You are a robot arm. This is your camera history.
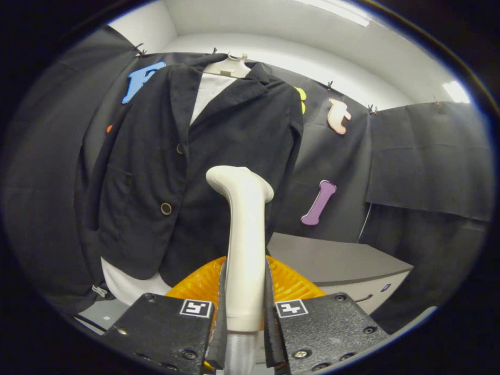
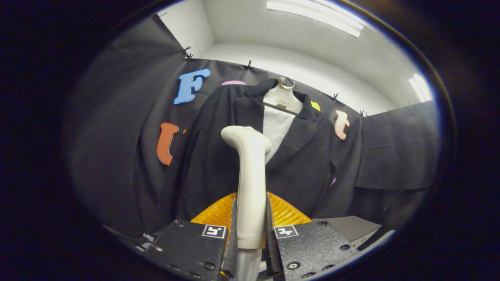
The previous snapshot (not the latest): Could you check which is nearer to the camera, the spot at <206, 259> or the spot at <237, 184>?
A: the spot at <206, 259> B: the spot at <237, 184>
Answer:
B
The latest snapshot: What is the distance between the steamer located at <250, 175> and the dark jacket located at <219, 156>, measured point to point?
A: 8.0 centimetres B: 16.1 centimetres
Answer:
B
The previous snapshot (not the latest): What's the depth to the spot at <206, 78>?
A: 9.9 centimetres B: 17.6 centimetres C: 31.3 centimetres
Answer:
C
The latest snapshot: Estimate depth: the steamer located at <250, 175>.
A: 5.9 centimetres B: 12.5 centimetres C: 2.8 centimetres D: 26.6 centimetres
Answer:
B
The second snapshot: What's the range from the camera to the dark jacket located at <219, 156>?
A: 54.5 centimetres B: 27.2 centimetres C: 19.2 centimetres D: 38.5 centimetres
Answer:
B
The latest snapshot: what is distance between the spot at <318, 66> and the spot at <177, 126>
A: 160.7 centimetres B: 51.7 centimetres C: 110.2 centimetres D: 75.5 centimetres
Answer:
A
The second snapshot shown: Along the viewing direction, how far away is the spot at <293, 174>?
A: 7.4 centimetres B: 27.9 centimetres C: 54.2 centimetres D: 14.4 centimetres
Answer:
B
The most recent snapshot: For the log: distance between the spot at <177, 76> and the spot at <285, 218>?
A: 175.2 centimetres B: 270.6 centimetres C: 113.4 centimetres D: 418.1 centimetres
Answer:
C
